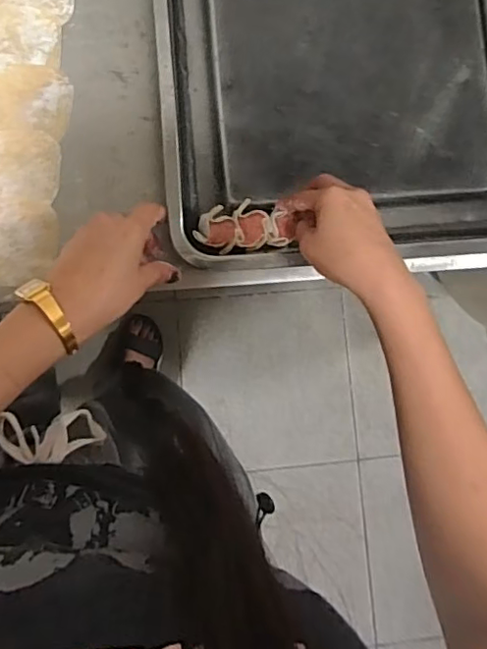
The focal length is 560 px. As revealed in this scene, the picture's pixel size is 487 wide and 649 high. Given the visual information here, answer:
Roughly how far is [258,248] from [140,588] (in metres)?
0.320

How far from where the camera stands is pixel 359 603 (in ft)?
4.376

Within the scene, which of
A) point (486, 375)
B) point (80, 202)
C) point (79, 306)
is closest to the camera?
point (79, 306)

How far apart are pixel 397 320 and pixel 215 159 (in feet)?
0.735

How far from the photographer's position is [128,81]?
1.577ft

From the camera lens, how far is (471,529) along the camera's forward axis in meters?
0.372

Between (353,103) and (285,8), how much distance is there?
0.114m

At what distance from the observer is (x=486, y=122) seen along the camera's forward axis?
54.9 cm

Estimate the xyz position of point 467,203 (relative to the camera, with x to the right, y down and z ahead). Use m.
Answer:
(0.217, -0.123, 0.560)

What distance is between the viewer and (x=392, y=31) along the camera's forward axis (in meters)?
0.517

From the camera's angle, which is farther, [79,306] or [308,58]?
[308,58]

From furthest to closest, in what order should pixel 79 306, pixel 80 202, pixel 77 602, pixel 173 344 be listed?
pixel 173 344 → pixel 80 202 → pixel 79 306 → pixel 77 602

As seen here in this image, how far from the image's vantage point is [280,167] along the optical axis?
518 mm

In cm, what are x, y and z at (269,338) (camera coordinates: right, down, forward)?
(5.5, 1.7, 134.8)

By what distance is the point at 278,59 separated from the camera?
1.651 feet

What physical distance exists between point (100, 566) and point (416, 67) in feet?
1.661

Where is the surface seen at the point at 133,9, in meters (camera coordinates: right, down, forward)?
(-0.103, -0.298, 0.473)

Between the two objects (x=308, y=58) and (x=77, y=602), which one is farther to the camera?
(x=308, y=58)

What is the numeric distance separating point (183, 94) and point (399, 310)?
0.273 meters

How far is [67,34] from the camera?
0.461m

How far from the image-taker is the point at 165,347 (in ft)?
4.223

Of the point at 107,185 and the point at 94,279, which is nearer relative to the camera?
the point at 94,279

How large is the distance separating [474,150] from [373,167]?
108mm
